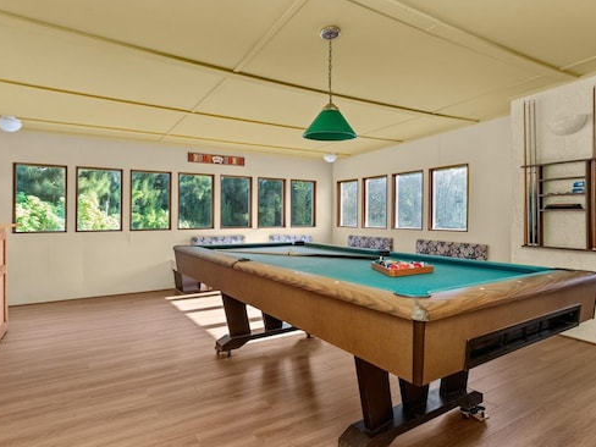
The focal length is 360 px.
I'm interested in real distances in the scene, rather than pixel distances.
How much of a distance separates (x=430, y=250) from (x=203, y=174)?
421 centimetres

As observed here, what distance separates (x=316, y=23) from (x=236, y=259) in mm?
1787

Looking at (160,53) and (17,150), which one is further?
(17,150)

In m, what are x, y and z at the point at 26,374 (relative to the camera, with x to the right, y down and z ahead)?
(-2.27, 1.25, 2.92)

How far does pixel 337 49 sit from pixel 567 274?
2212 millimetres

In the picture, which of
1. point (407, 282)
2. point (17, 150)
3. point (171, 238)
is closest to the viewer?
point (407, 282)

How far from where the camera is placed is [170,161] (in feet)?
21.0

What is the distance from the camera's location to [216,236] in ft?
22.3

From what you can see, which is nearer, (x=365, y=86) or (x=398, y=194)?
(x=365, y=86)

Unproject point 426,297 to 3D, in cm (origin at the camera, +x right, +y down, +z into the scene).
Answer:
(52, 30, 151)

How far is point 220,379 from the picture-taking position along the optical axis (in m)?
2.90

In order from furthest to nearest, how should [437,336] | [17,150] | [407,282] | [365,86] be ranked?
[17,150]
[365,86]
[407,282]
[437,336]

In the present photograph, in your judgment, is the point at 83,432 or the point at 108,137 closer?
the point at 83,432

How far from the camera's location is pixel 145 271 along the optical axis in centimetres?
621

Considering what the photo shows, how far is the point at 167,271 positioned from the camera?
252 inches

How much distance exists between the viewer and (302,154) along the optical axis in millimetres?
7499

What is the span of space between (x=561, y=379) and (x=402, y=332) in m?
2.38

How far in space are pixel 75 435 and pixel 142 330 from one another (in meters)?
2.06

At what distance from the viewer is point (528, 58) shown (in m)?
3.18

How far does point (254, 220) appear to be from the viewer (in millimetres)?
7287

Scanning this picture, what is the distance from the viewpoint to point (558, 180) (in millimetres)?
3894

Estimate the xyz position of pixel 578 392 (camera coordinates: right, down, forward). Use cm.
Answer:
(203, 123, 274)

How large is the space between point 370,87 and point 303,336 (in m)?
2.76
